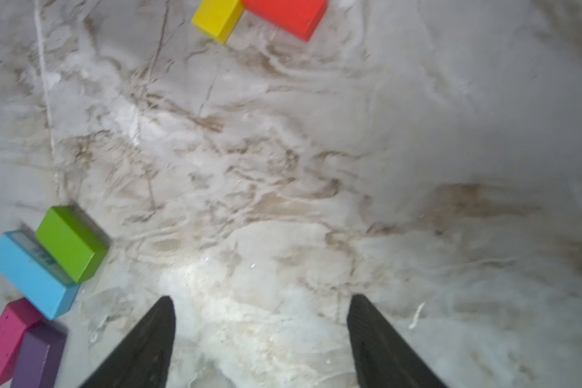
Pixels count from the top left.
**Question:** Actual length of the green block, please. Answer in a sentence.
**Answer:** It measures roughly 2.5 inches.

